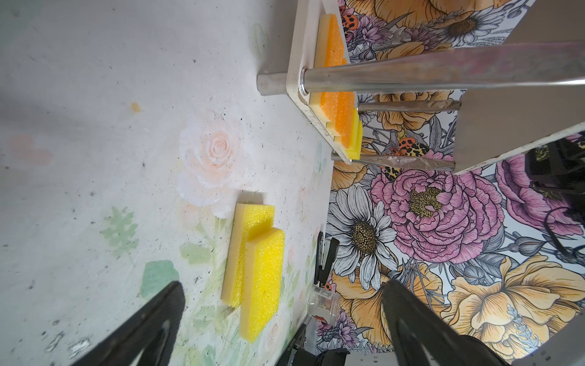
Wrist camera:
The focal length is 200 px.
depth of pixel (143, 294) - 165 mm.
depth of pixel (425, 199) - 679 mm.
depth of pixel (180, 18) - 169 mm.
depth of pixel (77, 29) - 116 mm.
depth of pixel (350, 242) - 770 mm.
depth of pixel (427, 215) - 673 mm.
